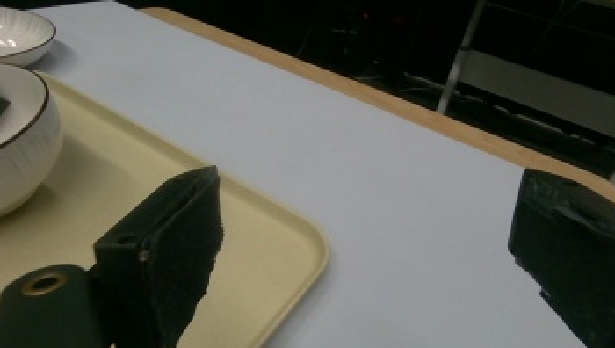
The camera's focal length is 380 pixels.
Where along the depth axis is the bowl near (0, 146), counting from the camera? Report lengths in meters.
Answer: around 0.212 m
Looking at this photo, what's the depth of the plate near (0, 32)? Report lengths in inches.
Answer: around 18.5 in
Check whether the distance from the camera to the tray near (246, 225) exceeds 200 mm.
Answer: yes
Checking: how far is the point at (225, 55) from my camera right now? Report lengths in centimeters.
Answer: around 53.5 cm
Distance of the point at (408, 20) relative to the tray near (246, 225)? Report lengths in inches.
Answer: around 64.3 in
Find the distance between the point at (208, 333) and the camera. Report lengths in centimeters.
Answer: around 21.2 cm
